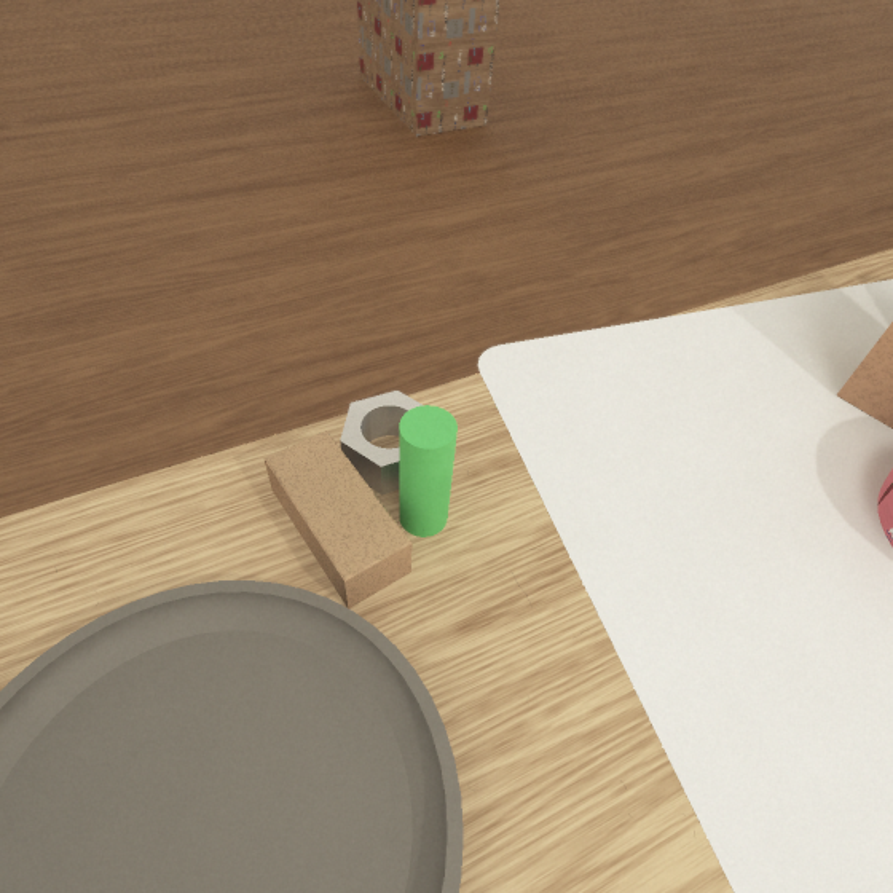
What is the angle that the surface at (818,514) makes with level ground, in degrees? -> 0
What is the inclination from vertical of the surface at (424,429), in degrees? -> 90
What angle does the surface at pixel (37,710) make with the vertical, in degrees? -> 60
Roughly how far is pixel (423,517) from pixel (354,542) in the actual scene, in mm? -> 32
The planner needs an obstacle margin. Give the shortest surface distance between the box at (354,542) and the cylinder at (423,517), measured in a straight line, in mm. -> 9
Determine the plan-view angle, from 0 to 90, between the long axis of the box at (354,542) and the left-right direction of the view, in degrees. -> 55
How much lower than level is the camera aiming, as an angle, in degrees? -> 50
